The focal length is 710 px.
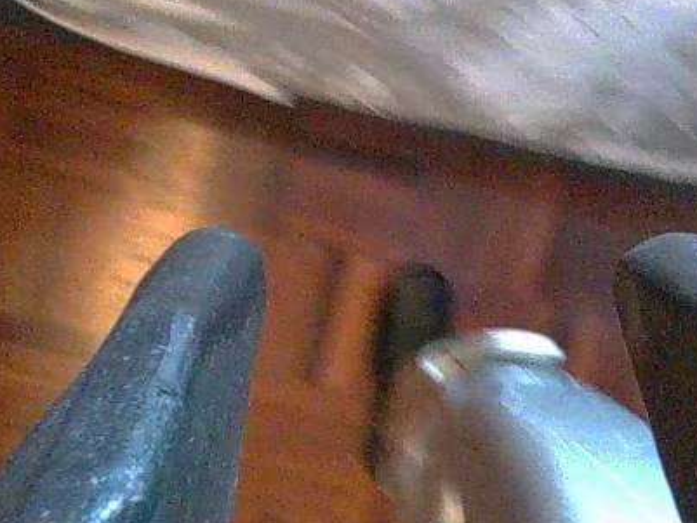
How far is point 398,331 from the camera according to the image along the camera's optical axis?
25.54 inches

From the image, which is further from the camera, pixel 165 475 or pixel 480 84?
pixel 480 84

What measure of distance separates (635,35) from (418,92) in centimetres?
13.6

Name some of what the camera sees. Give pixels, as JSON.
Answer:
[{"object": "wooden floor", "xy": [42, 266]}]

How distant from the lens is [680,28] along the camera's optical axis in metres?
0.278

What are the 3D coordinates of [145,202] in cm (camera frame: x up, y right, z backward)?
(5.4, -18.4, -64.7)

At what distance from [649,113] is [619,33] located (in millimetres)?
77

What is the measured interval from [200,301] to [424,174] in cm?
58.7

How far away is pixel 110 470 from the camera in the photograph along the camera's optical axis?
59 mm

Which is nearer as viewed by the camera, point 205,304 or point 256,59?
point 205,304

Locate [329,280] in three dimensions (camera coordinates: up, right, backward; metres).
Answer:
(-0.017, -0.018, -0.660)

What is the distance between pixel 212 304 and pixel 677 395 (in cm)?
5.7

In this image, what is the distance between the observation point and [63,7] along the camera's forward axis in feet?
1.276

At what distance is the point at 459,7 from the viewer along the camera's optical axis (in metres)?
0.296

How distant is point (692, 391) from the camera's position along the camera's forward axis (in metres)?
0.079

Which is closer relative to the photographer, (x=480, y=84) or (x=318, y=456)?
(x=480, y=84)

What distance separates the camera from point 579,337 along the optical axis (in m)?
0.674

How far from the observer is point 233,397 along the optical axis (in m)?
0.085
